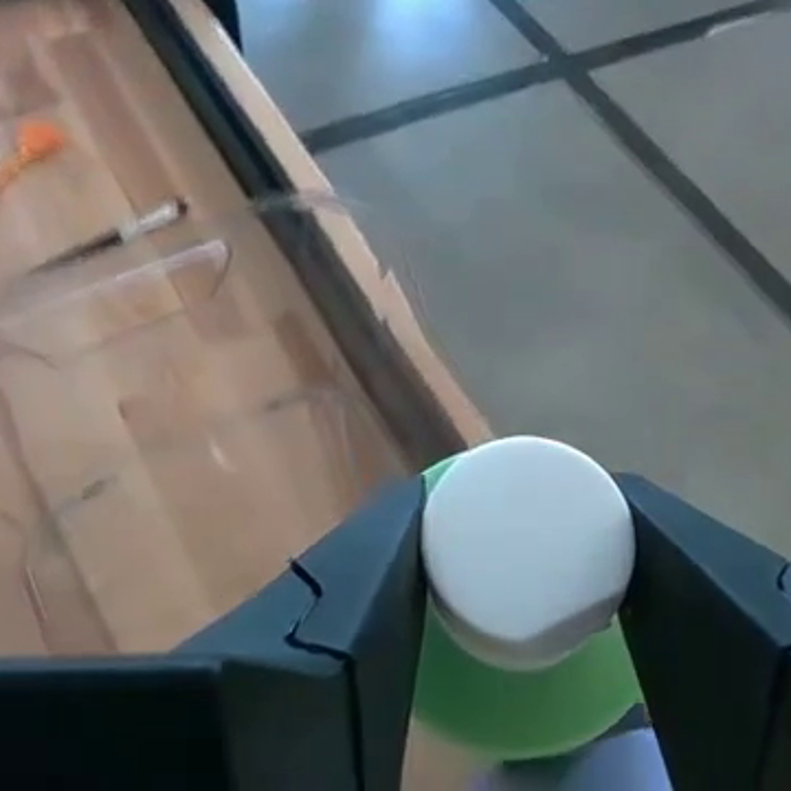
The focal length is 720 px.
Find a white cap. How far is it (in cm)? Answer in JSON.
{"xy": [528, 526], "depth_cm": 9.0}
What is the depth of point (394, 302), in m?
0.328
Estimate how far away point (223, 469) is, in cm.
29.3
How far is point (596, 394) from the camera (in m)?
1.341
